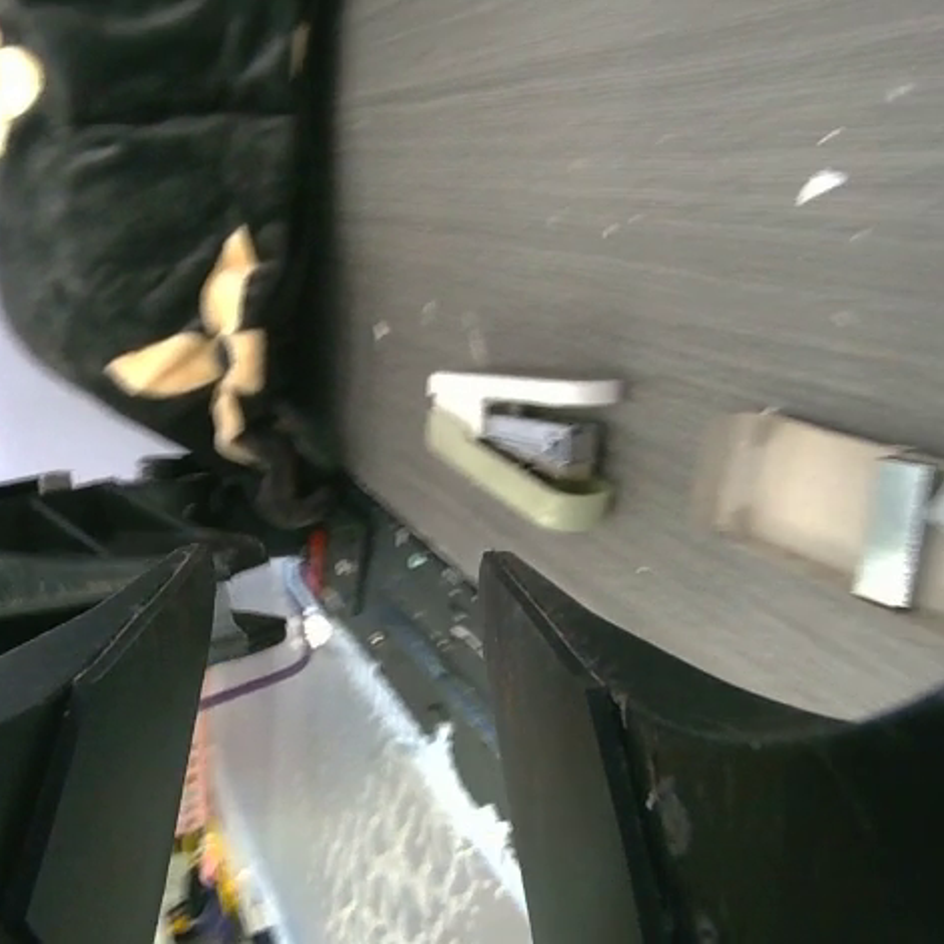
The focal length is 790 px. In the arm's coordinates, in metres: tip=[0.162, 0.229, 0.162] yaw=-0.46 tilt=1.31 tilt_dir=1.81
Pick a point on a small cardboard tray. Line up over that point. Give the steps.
Small cardboard tray: at (798, 494)
Spot straight below the gripper: (863, 531)
Offset right in the image ~ -0.020 m
Offset up in the image ~ 0.008 m
Image right, in the arm's axes = (cos(yaw), sin(yaw)) = (cos(-0.46), sin(-0.46)) = (0.896, -0.444)
Image up, in the arm's axes = (-sin(yaw), cos(yaw)) = (0.444, 0.896)
Move = offset right * image right + offset up * image up = -0.020 * (0.896, -0.444) + 0.008 * (0.444, 0.896) = (-0.014, 0.016) m
Goal = tip + move = (0.162, 0.229) + (-0.014, 0.016) = (0.148, 0.245) m
Length of the move = sqrt((-0.014)**2 + 0.016**2) = 0.021 m
Lined up to begin with (within 0.02 m)? 0.021 >= 0.02, so no
